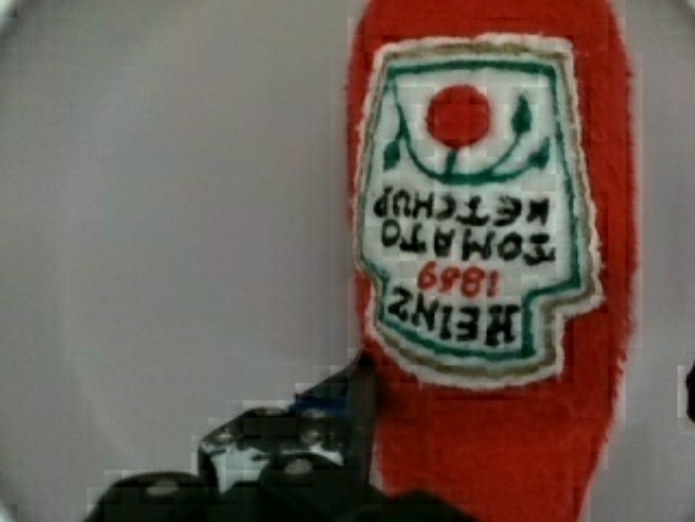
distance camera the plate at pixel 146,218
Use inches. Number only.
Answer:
7.4
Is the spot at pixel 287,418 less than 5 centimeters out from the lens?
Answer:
Nope
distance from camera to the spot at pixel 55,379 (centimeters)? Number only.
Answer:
19.3
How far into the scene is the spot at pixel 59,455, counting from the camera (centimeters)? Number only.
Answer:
19.4
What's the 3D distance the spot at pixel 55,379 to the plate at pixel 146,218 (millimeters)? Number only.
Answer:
51
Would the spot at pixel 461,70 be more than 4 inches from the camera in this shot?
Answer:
Yep
